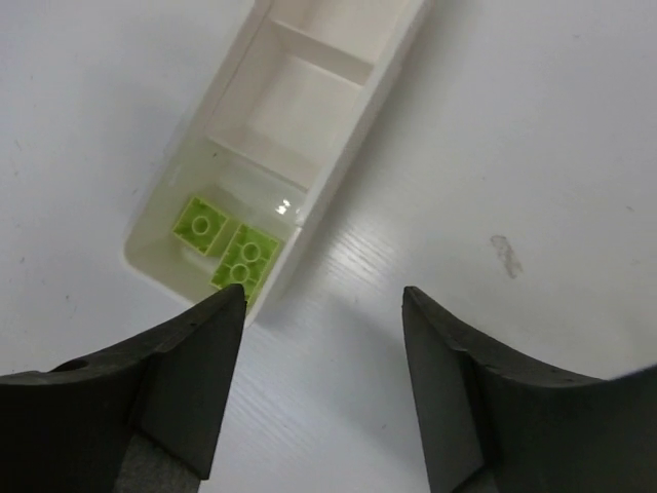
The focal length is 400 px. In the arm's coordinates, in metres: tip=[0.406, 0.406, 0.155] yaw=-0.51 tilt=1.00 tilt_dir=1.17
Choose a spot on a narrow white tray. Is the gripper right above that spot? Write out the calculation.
Narrow white tray: pixel (268, 146)
Spot straight below the gripper: (362, 294)
Gap right in the picture ≈ -0.068 m
Gap up in the picture ≈ 0.107 m
Picture right, in the arm's axes = (cos(yaw), sin(yaw)) = (cos(-0.51), sin(-0.51)) = (0.873, -0.488)
Picture up, in the arm's axes = (-sin(yaw), cos(yaw)) = (0.488, 0.873)
Move = gap right × picture right + gap up × picture up = -0.068 × (0.873, -0.488) + 0.107 × (0.488, 0.873) = (-0.007, 0.127) m
Goal = tip + move = (0.406, 0.406) + (-0.007, 0.127) = (0.399, 0.533) m
Length of the move = √((-0.007)² + 0.127²) = 0.127 m
Lined up (within 0.02 m)? 0.127 ≥ 0.02, so no
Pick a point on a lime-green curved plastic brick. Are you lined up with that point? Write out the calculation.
Lime-green curved plastic brick: pixel (203, 226)
Spot straight below the gripper: (362, 294)
Gap right in the picture ≈ -0.109 m
Gap up in the picture ≈ 0.047 m
Picture right, in the arm's axes = (cos(yaw), sin(yaw)) = (cos(-0.51), sin(-0.51)) = (0.873, -0.488)
Picture up, in the arm's axes = (-sin(yaw), cos(yaw)) = (0.488, 0.873)
Move = gap right × picture right + gap up × picture up = -0.109 × (0.873, -0.488) + 0.047 × (0.488, 0.873) = (-0.072, 0.094) m
Goal = tip + move = (0.406, 0.406) + (-0.072, 0.094) = (0.334, 0.500) m
Length of the move = √((-0.072)² + 0.094²) = 0.118 m
Lined up (within 0.02 m)? 0.118 ≥ 0.02, so no
